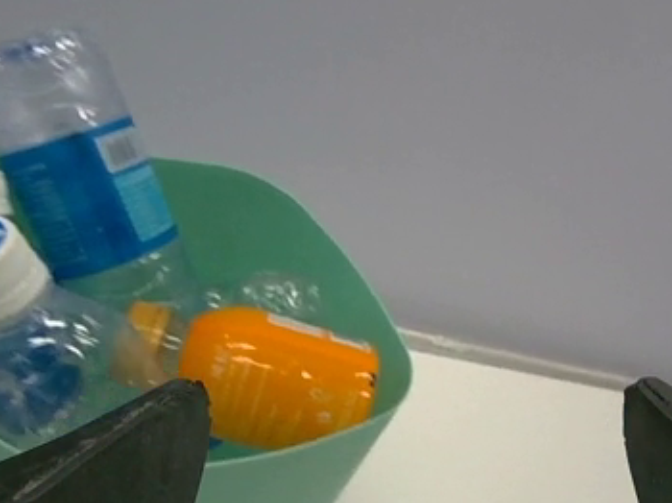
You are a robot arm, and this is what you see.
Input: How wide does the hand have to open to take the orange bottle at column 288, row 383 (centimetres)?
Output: 6.1 cm.
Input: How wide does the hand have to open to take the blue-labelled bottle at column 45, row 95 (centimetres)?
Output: 5.9 cm.
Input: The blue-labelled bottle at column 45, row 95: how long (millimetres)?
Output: 126 mm.
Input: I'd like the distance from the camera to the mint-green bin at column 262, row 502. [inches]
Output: 12.6 in.
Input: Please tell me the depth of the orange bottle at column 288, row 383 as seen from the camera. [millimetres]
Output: 332 mm.
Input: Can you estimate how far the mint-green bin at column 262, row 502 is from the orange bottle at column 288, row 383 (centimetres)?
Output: 5.2 cm.
